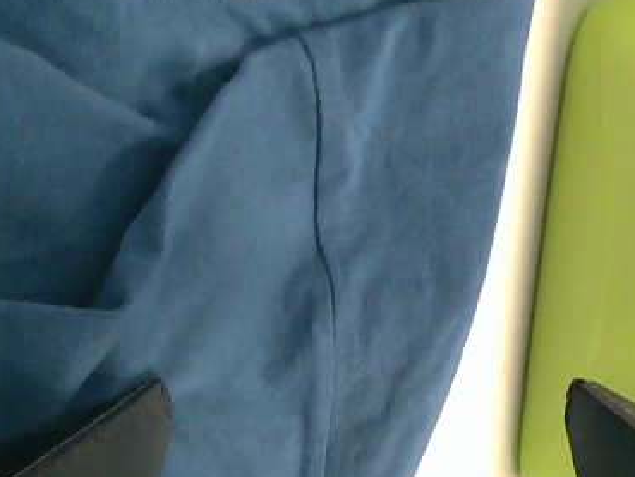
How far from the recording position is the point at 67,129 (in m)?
0.123

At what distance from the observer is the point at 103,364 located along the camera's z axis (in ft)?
0.421

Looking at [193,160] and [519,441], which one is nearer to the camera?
[193,160]

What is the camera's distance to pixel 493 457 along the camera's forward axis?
35.3cm

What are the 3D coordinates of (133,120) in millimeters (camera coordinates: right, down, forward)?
(-35, -22, 134)

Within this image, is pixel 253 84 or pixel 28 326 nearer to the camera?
pixel 28 326

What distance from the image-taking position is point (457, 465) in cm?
30.8

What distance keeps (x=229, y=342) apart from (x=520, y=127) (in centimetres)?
20.2

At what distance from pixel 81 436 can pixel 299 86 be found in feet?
0.321

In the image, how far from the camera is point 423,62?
0.678 ft

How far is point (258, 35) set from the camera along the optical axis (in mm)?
161

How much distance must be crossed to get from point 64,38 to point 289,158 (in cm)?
6.0

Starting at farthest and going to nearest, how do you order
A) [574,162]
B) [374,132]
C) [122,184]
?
[574,162]
[374,132]
[122,184]

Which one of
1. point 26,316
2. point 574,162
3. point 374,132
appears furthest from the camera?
point 574,162

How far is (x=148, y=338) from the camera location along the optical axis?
138mm

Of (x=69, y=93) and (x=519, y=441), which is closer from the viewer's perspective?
(x=69, y=93)

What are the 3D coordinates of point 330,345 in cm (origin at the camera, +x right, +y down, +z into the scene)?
(0.4, 3.1, 18.5)

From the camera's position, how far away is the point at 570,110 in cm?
33.5

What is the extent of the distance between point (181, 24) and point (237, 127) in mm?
24

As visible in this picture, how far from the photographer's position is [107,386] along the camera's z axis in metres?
0.131

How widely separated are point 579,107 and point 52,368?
11.48 inches

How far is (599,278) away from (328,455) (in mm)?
198

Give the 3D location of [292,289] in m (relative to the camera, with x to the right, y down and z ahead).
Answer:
(-0.006, 0.014, 0.175)
